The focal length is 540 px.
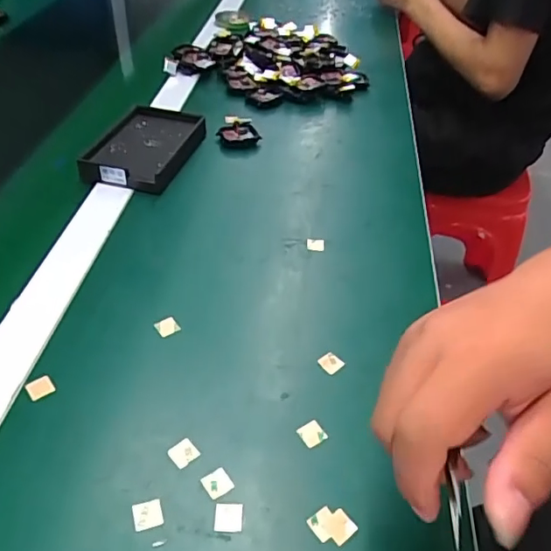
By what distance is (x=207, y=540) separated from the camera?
0.300m

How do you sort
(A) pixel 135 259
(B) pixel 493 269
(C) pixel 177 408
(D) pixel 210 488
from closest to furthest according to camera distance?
1. (D) pixel 210 488
2. (C) pixel 177 408
3. (A) pixel 135 259
4. (B) pixel 493 269

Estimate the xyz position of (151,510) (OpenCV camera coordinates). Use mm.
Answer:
(-72, 136, 310)

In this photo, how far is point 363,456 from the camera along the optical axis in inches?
13.53

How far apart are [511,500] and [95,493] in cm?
23.0

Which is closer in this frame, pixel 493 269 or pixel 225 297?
pixel 225 297

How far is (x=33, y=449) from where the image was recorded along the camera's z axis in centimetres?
33.1

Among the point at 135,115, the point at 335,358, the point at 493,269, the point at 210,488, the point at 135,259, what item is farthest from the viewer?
the point at 493,269

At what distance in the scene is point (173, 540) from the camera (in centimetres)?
29.8

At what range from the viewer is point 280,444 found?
348mm

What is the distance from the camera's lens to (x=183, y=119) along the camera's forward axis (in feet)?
2.049

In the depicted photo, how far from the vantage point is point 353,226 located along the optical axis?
1.748ft

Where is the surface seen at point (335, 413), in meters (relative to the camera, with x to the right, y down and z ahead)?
(0.041, 0.094, 0.366)

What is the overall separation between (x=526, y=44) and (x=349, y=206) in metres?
0.517

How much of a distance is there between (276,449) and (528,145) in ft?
3.041

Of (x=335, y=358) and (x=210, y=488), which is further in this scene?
(x=335, y=358)

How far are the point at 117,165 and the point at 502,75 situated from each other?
0.652 metres

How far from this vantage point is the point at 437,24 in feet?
3.185

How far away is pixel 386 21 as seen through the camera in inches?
40.13

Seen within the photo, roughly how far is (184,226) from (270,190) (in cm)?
10.2

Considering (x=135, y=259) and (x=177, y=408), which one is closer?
(x=177, y=408)

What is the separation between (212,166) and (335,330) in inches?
9.89

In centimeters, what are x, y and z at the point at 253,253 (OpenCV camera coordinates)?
(-2.0, -2.0, 48.6)
